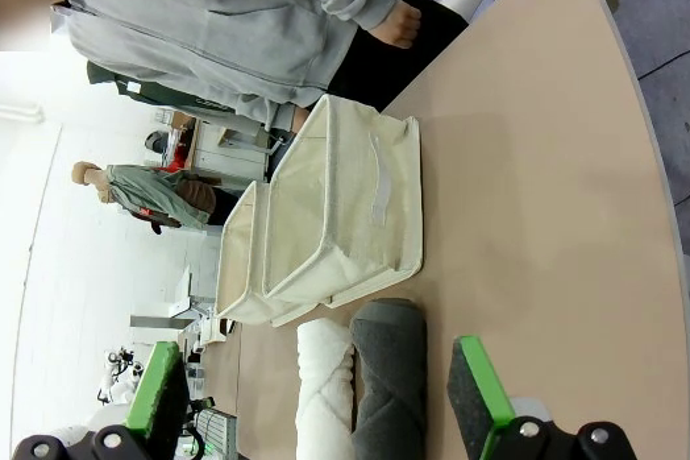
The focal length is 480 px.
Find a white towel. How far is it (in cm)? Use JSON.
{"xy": [327, 394], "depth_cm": 61.9}
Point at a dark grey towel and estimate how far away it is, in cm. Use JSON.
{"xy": [387, 328], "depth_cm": 50.9}
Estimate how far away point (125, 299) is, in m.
5.24
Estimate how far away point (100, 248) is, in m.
5.39
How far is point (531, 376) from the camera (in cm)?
37.7
